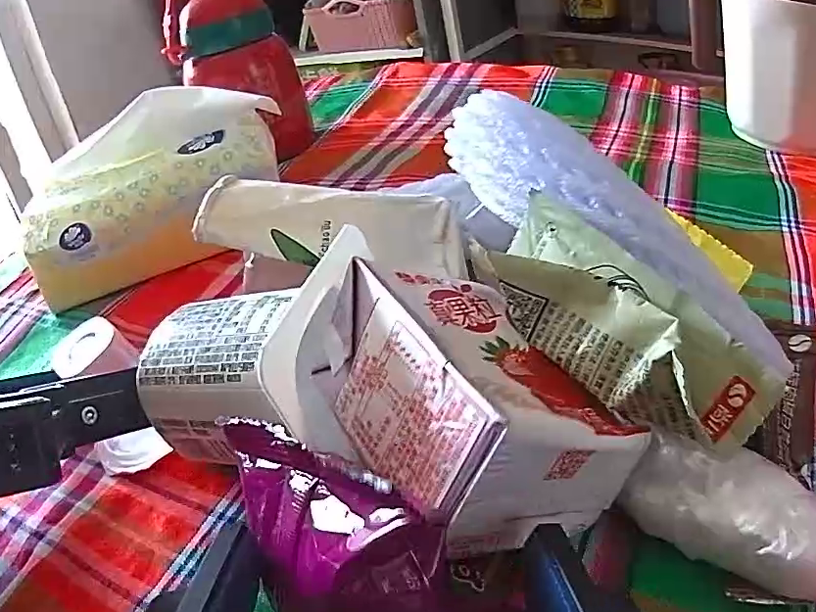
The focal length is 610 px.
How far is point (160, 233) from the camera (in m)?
0.269
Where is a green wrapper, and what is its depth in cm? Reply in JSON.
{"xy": [616, 339], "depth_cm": 12.2}
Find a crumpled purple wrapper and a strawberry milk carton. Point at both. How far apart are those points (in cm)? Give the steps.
Crumpled purple wrapper: at (352, 564), depth ≈ 9.9 cm
Strawberry milk carton: at (450, 407), depth ≈ 11.0 cm
Gap in the image plane ≈ 3.2 cm
Depth gap = 11.0 - 9.9 = 1.1 cm
Total distance = sqrt(gap in the image plane^2 + depth gap^2) = sqrt(3.2^2 + 1.1^2) = 3.4 cm
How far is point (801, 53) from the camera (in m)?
0.230
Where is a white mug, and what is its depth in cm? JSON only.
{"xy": [783, 45], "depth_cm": 23.4}
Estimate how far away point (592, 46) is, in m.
1.070
